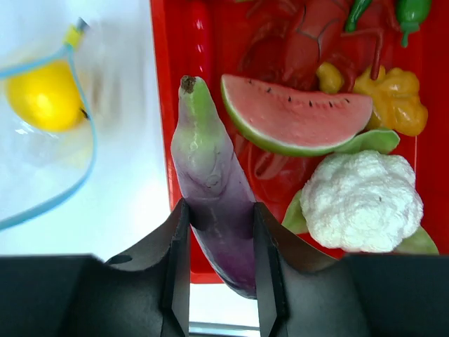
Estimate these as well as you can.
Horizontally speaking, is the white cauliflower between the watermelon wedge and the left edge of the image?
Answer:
no
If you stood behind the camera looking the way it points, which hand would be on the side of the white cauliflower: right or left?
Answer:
right
